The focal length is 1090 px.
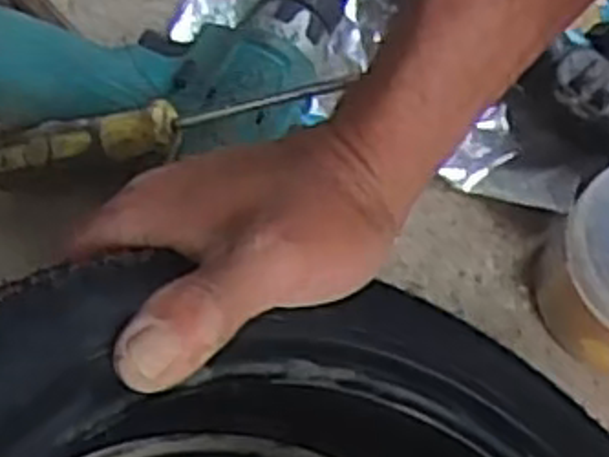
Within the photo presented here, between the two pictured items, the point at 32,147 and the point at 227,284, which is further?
the point at 32,147

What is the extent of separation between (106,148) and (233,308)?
0.591 feet

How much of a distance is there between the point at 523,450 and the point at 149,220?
155 mm

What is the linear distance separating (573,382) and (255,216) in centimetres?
23.2

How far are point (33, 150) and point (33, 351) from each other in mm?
201

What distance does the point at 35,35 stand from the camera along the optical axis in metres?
0.517

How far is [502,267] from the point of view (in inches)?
21.06

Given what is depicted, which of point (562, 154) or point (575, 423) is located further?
point (562, 154)

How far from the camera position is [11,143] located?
0.504 meters

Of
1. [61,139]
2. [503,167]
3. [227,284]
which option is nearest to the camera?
[227,284]

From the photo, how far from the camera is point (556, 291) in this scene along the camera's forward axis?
500mm

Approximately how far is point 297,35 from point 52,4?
0.466ft

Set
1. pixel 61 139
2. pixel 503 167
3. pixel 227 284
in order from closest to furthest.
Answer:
pixel 227 284, pixel 61 139, pixel 503 167

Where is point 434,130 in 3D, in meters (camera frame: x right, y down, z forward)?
(0.046, -0.035, 0.386)

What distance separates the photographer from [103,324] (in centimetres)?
33.2

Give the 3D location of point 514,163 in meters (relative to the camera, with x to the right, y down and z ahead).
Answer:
(0.106, -0.033, 0.555)

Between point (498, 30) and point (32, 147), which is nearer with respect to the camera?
point (498, 30)

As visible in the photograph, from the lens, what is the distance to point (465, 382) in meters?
0.396

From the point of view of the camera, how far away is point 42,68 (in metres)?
0.511

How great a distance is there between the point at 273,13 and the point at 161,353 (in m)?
0.249

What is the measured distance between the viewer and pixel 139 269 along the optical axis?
35.4cm

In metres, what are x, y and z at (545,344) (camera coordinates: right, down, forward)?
(0.114, 0.055, 0.525)

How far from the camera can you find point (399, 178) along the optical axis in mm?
387
